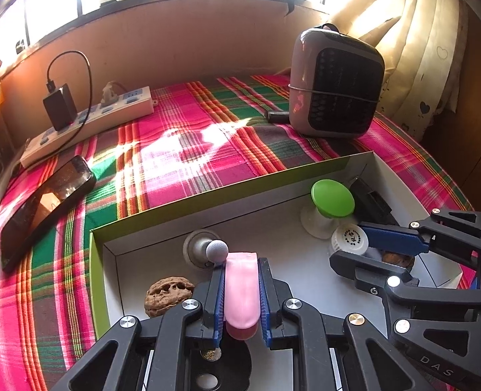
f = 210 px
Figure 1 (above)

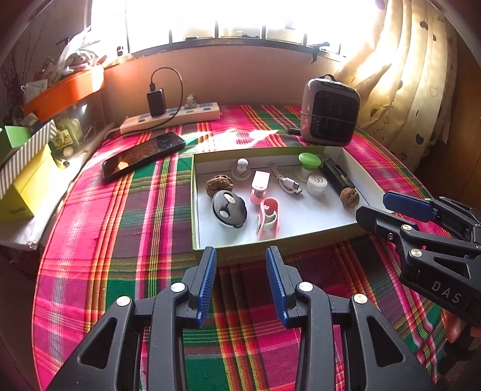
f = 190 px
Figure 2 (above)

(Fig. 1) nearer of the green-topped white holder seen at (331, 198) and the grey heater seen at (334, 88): The green-topped white holder
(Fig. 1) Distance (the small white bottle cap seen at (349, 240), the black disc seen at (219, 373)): 4.3 inches
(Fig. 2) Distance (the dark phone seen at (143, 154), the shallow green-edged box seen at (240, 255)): 9.9 inches
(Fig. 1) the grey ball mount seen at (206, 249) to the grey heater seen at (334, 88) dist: 7.8 inches
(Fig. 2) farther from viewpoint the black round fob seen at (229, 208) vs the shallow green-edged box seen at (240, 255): The black round fob
